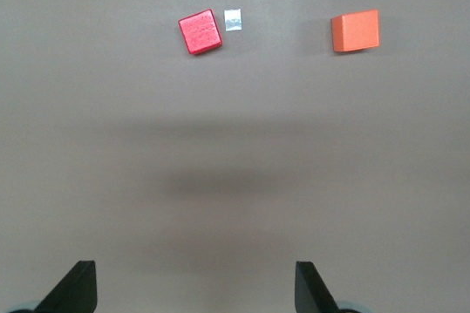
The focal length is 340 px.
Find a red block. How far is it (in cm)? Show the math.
Position in the image: (199, 28)
Edge pixels: (194, 15), (207, 50)
Size in the image = sqrt((207 - 194)^2 + (50 - 15)^2) = 37 px
Real size ≈ 5.1 cm
Distance from the camera = focal length * real size / size in the image = 340 * 5.1 / 37 = 46.9 cm
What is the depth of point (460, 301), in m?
0.61
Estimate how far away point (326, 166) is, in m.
0.56
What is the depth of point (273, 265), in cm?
60.5
